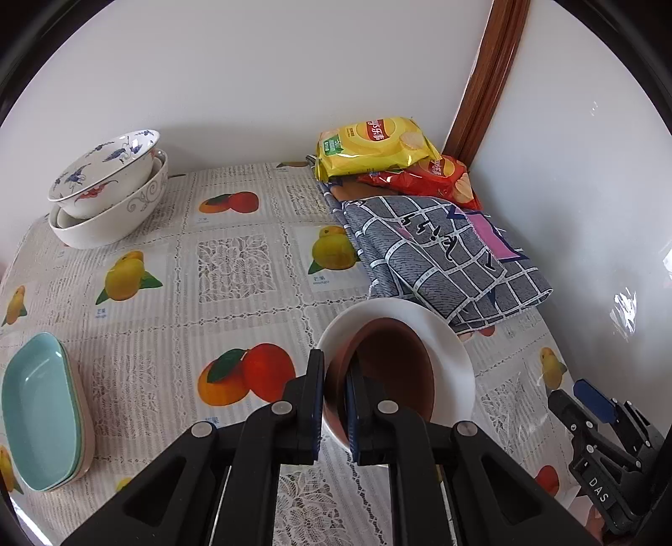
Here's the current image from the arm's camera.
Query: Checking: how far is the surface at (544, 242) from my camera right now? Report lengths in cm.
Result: approximately 37.6cm
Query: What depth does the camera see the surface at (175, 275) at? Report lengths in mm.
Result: approximately 235mm
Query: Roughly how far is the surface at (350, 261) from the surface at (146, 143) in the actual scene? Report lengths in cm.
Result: approximately 34.1cm
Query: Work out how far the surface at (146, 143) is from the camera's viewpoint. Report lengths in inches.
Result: approximately 10.0in
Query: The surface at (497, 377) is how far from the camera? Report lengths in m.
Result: approximately 0.232m
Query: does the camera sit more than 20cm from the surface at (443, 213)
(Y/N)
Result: Y
